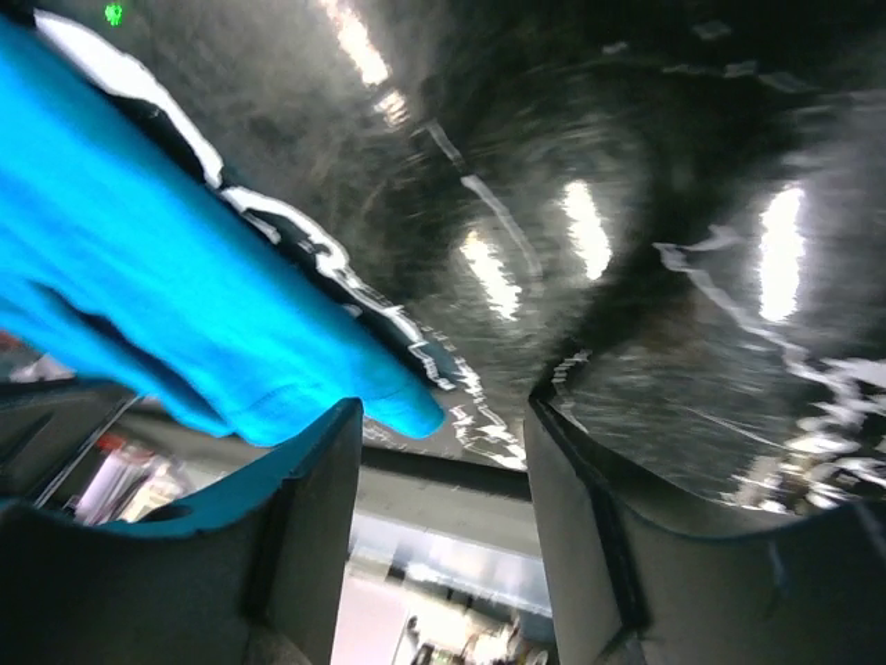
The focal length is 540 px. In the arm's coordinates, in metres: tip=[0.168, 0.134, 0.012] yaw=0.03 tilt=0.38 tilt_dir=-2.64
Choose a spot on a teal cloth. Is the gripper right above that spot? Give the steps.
Teal cloth: pixel (136, 280)
Where the gripper would land: (452, 381)
Gap right in the picture ≈ -0.090 m
Gap up in the picture ≈ 0.019 m
Picture right, in the arm's axes = (cos(yaw), sin(yaw)) = (cos(0.03), sin(0.03)) = (1.000, 0.030)
Picture up, in the arm's axes = (-sin(yaw), cos(yaw)) = (-0.030, 1.000)
Move = gap right · picture right + gap up · picture up = -0.090 · (1.000, 0.030) + 0.019 · (-0.030, 1.000) = (-0.091, 0.016) m
New position = tip + move = (0.168, 0.134) + (-0.091, 0.016) = (0.077, 0.150) m
Distance to move = √((-0.091)² + 0.016²) = 0.092 m
Lined up (within 0.02 m)? 0.092 ≥ 0.02, so no
